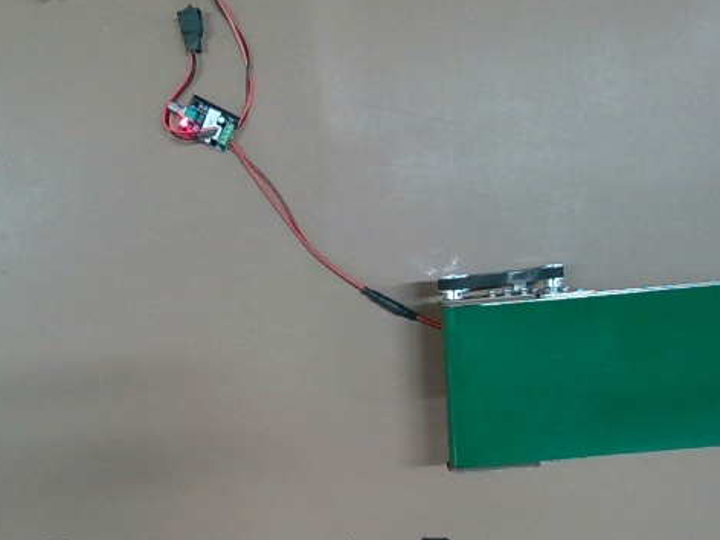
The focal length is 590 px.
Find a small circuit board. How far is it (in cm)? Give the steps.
Location: (209, 118)
Opposite edges: (185, 111), (233, 135)
Size in pixels = √((233 - 185)² + (135 - 111)²) = 54 px
Physical size ≈ 4.9 cm
Distance = focal length × physical size / size in pixels = 590 × 4.9 / 54 = 53.5 cm
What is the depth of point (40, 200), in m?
0.572
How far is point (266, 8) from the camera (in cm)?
54.3
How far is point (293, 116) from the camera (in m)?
0.558
